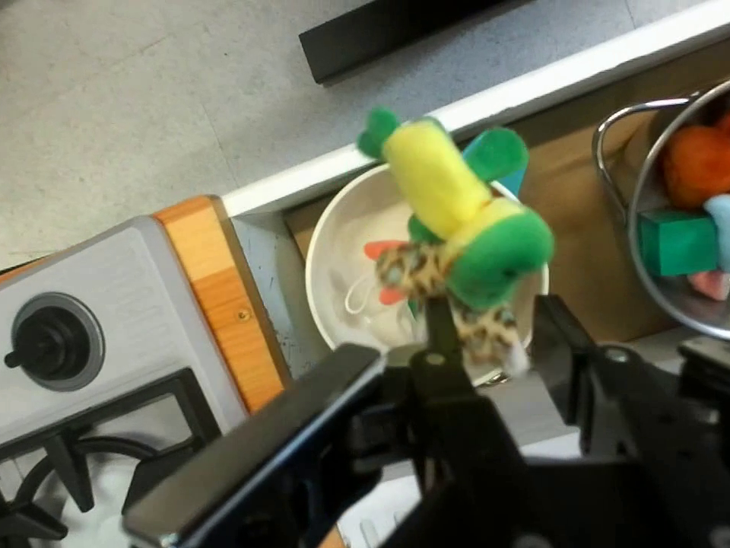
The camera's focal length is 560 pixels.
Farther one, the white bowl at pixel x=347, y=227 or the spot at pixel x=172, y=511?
the white bowl at pixel x=347, y=227
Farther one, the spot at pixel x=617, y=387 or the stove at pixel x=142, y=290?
the stove at pixel x=142, y=290
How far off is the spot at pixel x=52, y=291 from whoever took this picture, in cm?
28 centimetres
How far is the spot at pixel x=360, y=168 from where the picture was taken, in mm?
266 millimetres
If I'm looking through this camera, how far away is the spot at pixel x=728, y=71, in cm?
29 centimetres
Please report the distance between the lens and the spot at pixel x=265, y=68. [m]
0.85 metres
